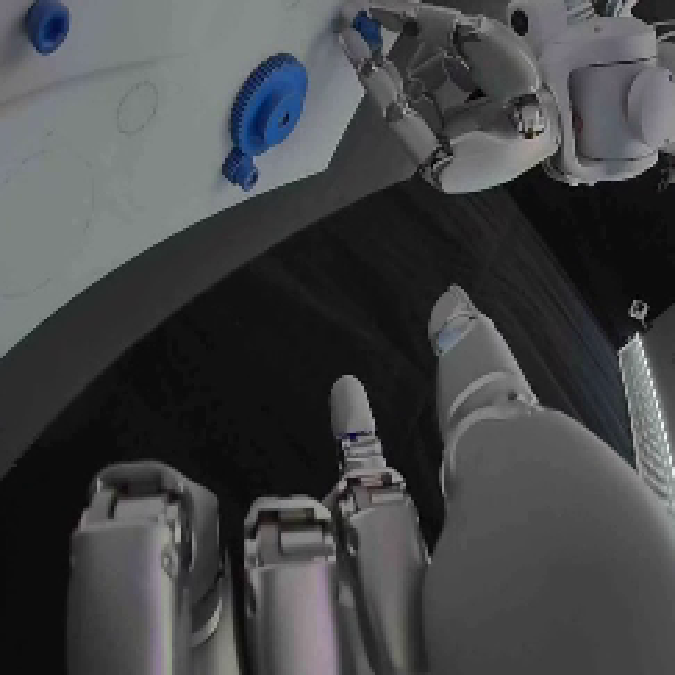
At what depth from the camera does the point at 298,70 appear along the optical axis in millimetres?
245

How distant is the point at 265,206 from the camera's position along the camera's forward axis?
0.407 meters

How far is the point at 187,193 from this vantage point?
0.254 meters

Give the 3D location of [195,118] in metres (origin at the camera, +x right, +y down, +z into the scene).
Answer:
(-0.087, -0.105, 0.214)

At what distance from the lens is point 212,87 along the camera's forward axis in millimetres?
208

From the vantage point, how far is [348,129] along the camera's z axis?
435 mm

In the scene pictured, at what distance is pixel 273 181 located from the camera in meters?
0.355

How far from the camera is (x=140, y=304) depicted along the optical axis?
30.2cm

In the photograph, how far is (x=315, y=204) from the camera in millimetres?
511

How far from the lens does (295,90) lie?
24.8cm
